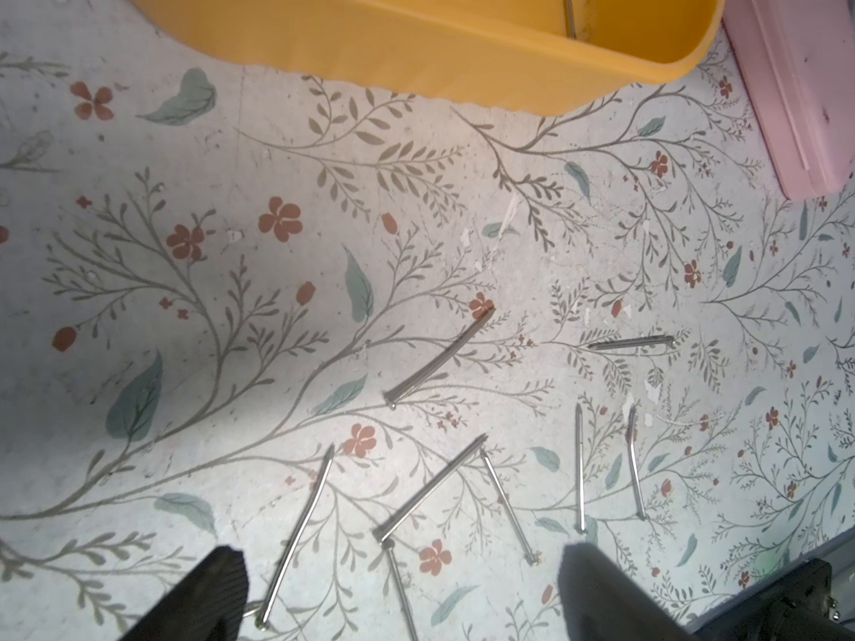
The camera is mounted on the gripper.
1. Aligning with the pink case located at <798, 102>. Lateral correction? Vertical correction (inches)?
10.7 inches right, 4.2 inches up
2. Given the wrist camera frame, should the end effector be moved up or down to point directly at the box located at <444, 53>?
up
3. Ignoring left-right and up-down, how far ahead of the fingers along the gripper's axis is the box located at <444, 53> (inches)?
4.1 inches
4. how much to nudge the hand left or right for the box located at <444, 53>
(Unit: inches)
0.6 inches right
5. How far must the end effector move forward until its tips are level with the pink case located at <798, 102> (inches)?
9.6 inches
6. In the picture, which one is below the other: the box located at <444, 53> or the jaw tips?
the jaw tips
